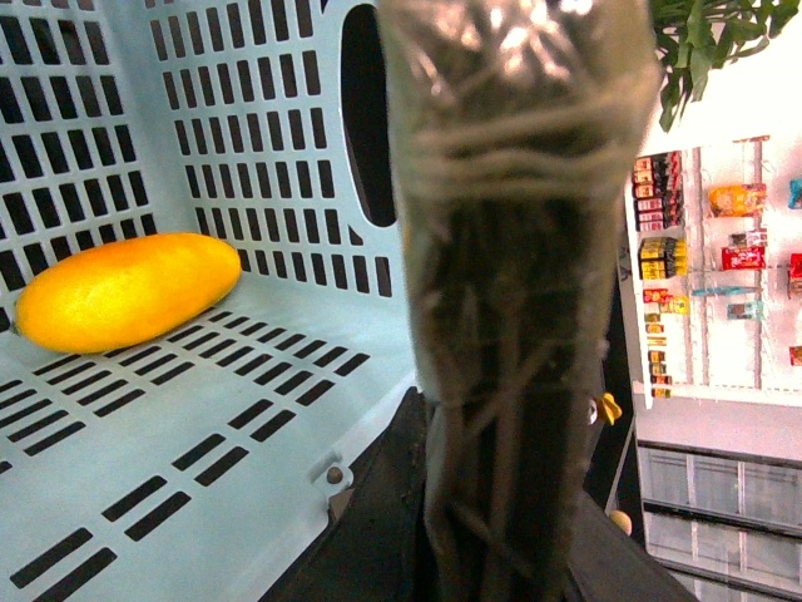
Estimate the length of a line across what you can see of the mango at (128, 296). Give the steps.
Real size: about 5.8 cm
Endpoints: (115, 243), (140, 342)
Apparent size = sqrt((140 - 115)^2 + (342 - 243)^2) = 102 px
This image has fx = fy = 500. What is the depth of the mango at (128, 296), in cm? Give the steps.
Distance = focal length * real size / apparent size = 500 * 5.8 / 102 = 28.4 cm
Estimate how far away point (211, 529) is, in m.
0.165
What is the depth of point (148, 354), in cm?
27.1
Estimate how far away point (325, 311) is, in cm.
29.1
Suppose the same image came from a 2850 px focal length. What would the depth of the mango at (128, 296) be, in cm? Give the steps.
Distance = focal length * real size / apparent size = 2850 * 5.8 / 102 = 162.1 cm
